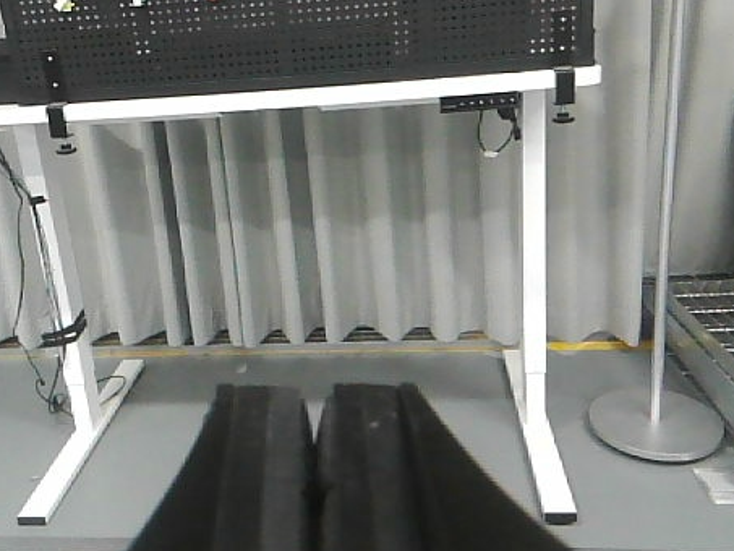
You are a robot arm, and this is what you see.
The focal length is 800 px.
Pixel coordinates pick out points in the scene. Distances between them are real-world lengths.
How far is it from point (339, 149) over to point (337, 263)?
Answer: It's about 0.322 m.
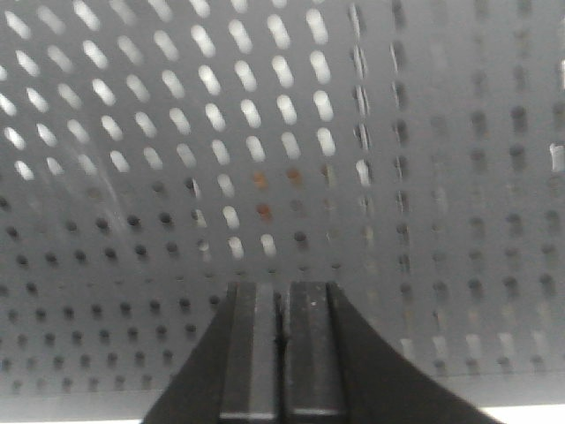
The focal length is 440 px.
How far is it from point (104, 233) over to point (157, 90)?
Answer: It's about 0.070 m.
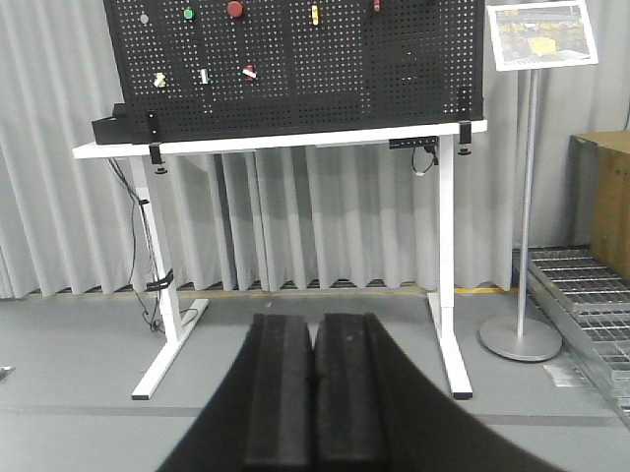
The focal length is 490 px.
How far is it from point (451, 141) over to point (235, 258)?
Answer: It's about 1.167 m.
